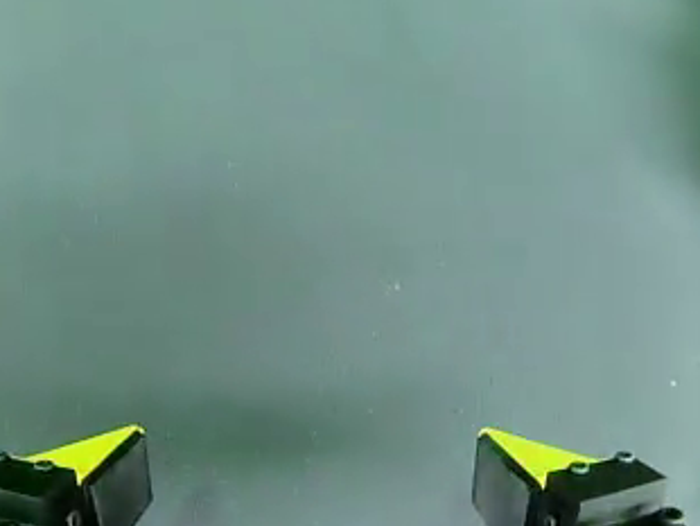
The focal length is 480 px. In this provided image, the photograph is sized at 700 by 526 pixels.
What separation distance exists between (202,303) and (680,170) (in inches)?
8.86

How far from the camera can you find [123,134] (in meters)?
0.154

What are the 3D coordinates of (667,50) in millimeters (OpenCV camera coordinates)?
(178, -116, 202)

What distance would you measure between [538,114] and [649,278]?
0.087 metres

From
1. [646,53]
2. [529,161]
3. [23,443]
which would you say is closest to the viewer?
[23,443]

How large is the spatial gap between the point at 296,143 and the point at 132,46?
0.255ft

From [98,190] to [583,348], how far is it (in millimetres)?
193

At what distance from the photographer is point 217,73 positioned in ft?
0.531

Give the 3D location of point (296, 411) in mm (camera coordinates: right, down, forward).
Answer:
(-17, 50, 154)

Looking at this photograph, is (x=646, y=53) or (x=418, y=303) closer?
(x=418, y=303)

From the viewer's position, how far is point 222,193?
0.517ft

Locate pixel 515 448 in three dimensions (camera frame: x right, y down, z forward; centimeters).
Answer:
(3.4, 3.7, 8.8)

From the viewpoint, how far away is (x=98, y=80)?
0.154 metres

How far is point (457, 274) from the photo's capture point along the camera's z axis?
0.167 m

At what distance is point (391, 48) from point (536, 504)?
163mm

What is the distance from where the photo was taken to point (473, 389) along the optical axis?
0.164 m

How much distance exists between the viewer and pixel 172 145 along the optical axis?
0.514ft

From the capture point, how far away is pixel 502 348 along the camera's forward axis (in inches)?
6.58

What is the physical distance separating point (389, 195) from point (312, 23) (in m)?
0.075

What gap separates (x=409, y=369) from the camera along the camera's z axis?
0.529ft

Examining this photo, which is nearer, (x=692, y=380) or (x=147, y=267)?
(x=147, y=267)

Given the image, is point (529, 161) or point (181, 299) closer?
point (181, 299)

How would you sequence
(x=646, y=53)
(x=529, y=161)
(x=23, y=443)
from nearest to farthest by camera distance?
(x=23, y=443) → (x=529, y=161) → (x=646, y=53)
